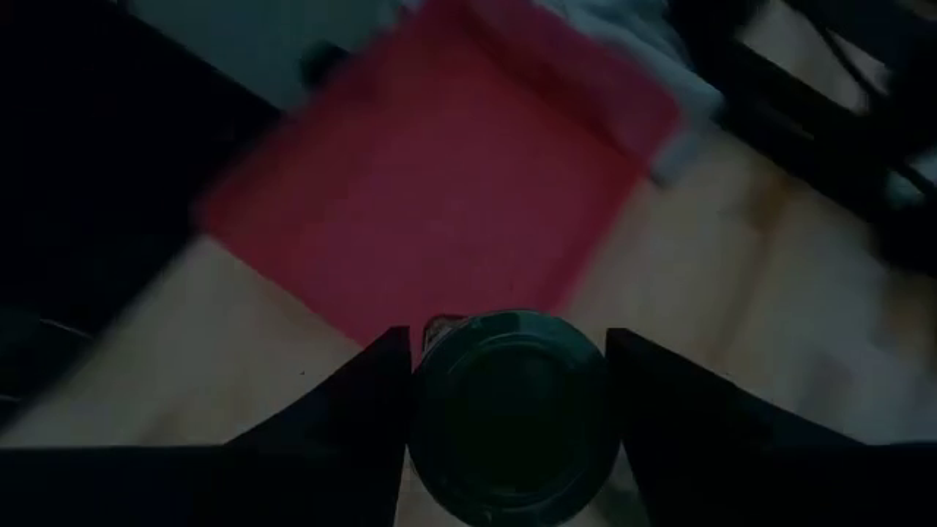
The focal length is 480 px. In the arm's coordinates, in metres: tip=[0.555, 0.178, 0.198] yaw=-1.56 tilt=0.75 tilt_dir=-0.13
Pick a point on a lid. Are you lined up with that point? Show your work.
Lid: at (505, 384)
Going straight down, the gripper lands at: (516, 347)
Offset right in the image: about -0.005 m
Offset up in the image: about -0.010 m
Image right, in the arm's axes = (cos(yaw), sin(yaw)) = (cos(-1.56), sin(-1.56)) = (0.011, -1.000)
Image up, in the arm's axes = (-sin(yaw), cos(yaw)) = (1.000, 0.011)
Move = offset right * image right + offset up * image up = -0.005 * (0.011, -1.000) + (-0.010) * (1.000, 0.011) = (-0.010, 0.005) m
New position = tip + move = (0.555, 0.178) + (-0.010, 0.005) = (0.545, 0.183) m
Distance to move = sqrt((-0.010)^2 + 0.005^2) = 0.011 m
Lined up (within 0.02 m)? 0.011 < 0.02, so yes
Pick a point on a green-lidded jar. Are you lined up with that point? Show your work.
Green-lidded jar: at (505, 417)
Going straight down, the gripper lands at: (516, 347)
Offset right in the image: about -0.005 m
Offset up in the image: about -0.016 m
Image right, in the arm's axes = (cos(yaw), sin(yaw)) = (cos(-1.56), sin(-1.56)) = (0.011, -1.000)
Image up, in the arm's axes = (-sin(yaw), cos(yaw)) = (1.000, 0.011)
Move = offset right * image right + offset up * image up = -0.005 * (0.011, -1.000) + (-0.016) * (1.000, 0.011) = (-0.016, 0.005) m
New position = tip + move = (0.555, 0.178) + (-0.016, 0.005) = (0.539, 0.183) m
Distance to move = sqrt((-0.016)^2 + 0.005^2) = 0.017 m
Lined up (within 0.02 m)? 0.017 < 0.02, so yes
